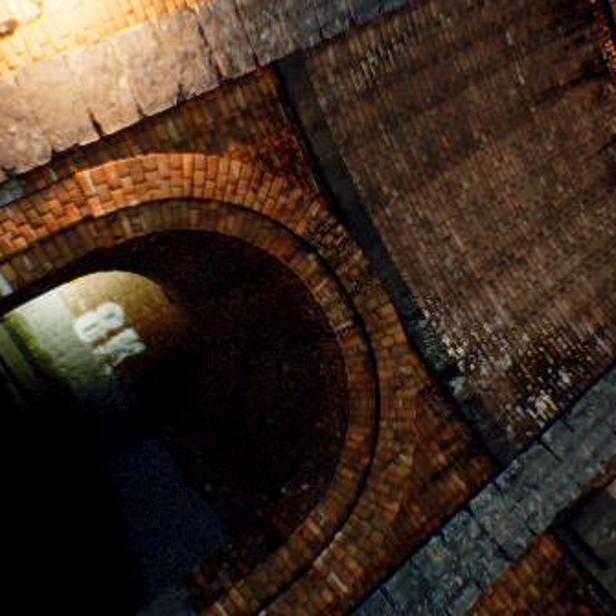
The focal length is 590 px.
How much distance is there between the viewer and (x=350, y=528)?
5.75 metres

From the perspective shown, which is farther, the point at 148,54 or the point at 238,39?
the point at 238,39

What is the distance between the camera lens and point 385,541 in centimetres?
591

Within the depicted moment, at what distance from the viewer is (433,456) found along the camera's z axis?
6.24m

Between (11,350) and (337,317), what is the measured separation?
15.3 meters

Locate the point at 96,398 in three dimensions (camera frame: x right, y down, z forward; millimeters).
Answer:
(-6785, 2847, 19595)

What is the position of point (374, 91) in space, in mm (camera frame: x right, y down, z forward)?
(727, -2353, 6193)

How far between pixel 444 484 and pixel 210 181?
12.7 ft

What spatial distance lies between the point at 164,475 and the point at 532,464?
8.17 metres

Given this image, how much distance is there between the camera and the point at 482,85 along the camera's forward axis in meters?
6.86

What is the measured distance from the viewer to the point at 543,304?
701 centimetres

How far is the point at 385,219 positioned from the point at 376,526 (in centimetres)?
316

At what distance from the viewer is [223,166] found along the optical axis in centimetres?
543

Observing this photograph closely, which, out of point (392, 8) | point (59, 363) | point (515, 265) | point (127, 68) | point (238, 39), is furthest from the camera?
point (59, 363)

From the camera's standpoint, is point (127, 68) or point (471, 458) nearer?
point (127, 68)

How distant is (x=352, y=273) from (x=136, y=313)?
1484cm

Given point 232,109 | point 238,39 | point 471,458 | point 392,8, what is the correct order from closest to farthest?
point 238,39 → point 232,109 → point 392,8 → point 471,458

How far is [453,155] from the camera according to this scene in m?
6.76

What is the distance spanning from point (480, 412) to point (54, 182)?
475cm

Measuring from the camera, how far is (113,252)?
5739 millimetres

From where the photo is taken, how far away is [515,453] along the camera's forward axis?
6.32 m

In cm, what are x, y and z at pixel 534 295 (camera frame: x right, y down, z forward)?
(276, -17, 700)

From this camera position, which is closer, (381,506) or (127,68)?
(127,68)
